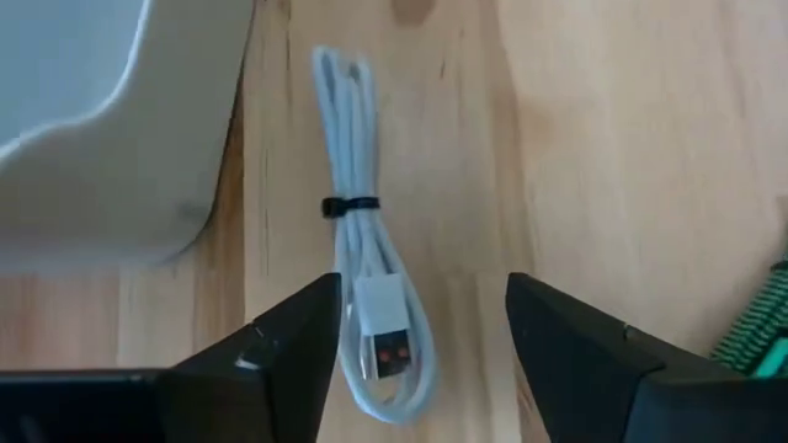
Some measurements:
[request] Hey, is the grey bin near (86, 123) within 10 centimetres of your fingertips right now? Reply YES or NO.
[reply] YES
